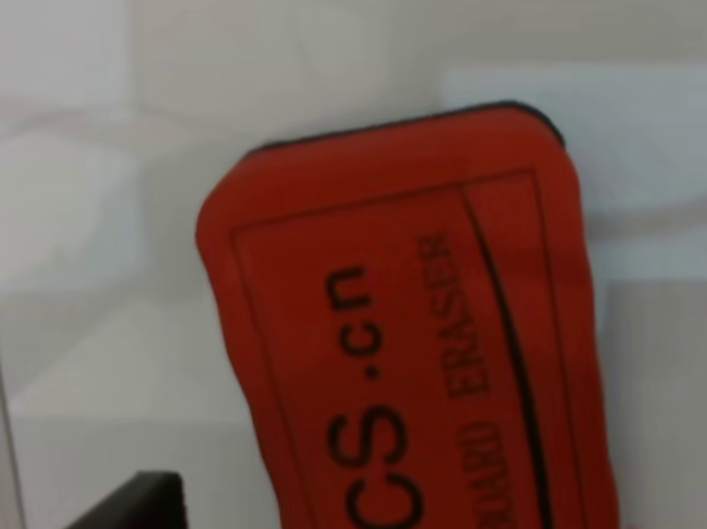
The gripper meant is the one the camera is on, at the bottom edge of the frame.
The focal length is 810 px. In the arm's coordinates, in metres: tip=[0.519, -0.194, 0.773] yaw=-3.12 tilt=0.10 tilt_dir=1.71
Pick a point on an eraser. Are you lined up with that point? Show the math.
Eraser: at (405, 379)
Going straight down, the gripper lands at: (456, 465)
Error right in the picture ≈ -0.008 m
Error up in the picture ≈ 0.015 m
Picture right, in the arm's axes = (cos(yaw), sin(yaw)) = (cos(-3.12), sin(-3.12)) = (-1.000, -0.022)
Picture up, in the arm's axes = (-sin(yaw), cos(yaw)) = (0.022, -1.000)
Move = error right × picture right + error up × picture up = -0.008 × (-1.000, -0.022) + 0.015 × (0.022, -1.000) = (0.008, -0.015) m
Goal = tip + move = (0.519, -0.194) + (0.008, -0.015) = (0.527, -0.209) m
Length of the move = √(0.008² + (-0.015)²) = 0.017 m
Lined up (within 0.02 m)? 0.017 < 0.02, so yes
